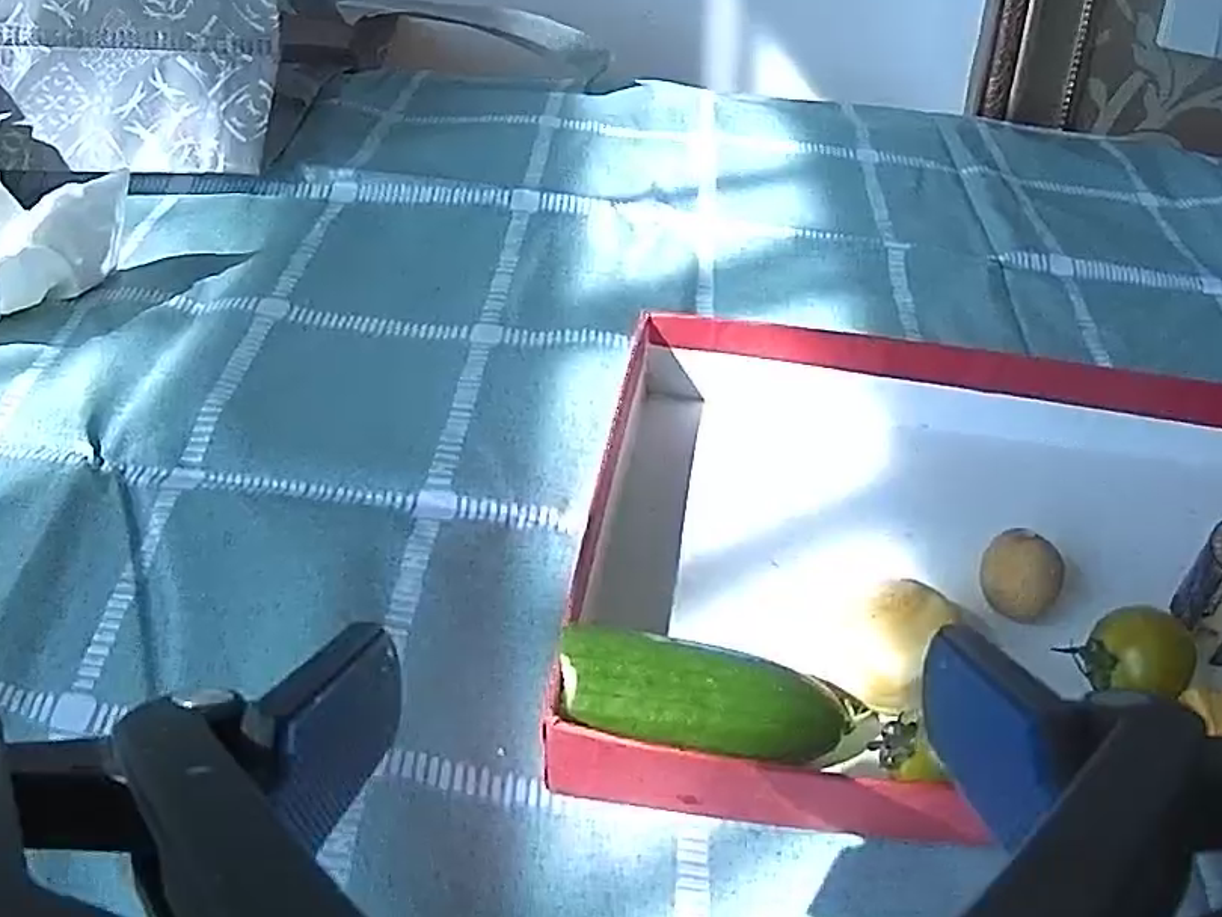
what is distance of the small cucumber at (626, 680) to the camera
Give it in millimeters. 272 mm
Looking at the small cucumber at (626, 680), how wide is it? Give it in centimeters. 2.7 cm
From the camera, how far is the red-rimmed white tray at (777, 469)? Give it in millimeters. 393 mm
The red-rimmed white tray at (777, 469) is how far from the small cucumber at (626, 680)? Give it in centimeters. 13.8 cm
